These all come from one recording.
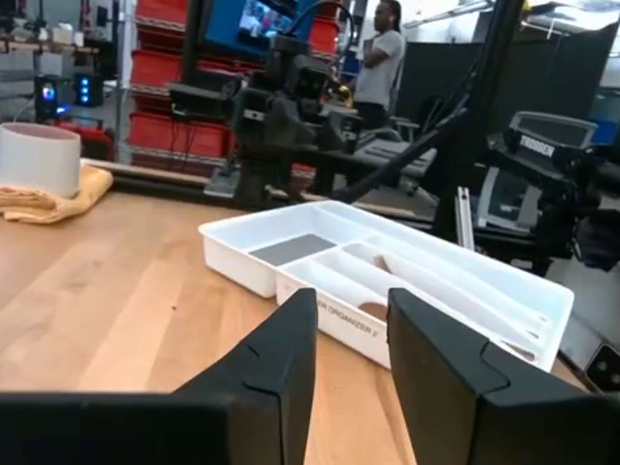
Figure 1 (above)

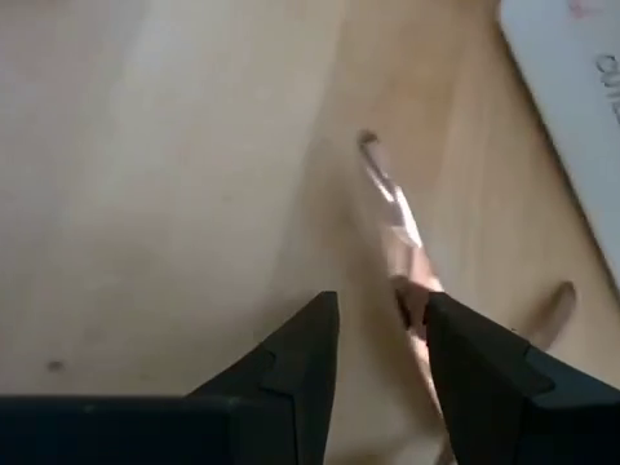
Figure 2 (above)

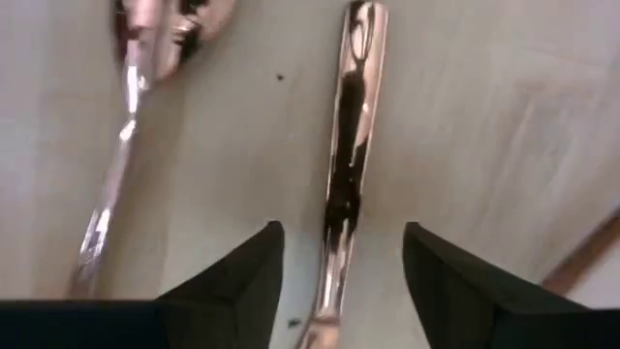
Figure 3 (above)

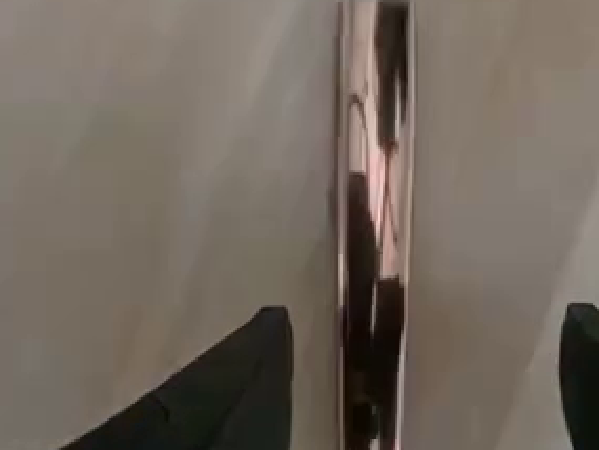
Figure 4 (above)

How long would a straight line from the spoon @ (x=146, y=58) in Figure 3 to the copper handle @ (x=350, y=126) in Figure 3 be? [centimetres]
~7 cm

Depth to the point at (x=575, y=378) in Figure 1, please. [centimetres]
Roughly 42 cm from the viewpoint.

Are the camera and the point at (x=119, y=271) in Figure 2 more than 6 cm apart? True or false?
True.

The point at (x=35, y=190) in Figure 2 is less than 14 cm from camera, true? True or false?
True.

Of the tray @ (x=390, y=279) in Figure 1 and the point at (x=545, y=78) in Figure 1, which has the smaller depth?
The nearer one is the tray @ (x=390, y=279) in Figure 1.

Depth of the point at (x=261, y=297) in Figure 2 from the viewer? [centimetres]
About 10 cm from the camera.

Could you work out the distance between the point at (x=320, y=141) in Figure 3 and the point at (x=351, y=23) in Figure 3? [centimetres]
4 cm or so.

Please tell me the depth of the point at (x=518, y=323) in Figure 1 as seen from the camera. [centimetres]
I'd estimate 52 cm.

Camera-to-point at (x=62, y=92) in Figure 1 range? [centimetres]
The depth is 393 cm.

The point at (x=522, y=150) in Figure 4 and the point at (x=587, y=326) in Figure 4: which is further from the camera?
The farther one is the point at (x=522, y=150) in Figure 4.

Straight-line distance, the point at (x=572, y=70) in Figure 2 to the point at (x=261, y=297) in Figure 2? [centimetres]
Around 13 cm.

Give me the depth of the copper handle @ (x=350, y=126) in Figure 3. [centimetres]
I'd estimate 11 cm.

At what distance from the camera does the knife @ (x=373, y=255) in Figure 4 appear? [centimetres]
Its depth is about 13 cm.

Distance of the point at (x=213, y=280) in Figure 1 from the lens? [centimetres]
I'd estimate 48 cm.

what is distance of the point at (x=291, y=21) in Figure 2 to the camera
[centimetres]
About 11 cm from the camera.

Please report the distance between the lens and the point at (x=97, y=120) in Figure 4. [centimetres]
The camera is 12 cm from the point at (x=97, y=120) in Figure 4.

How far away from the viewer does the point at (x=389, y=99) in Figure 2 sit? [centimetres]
13 cm from the camera.

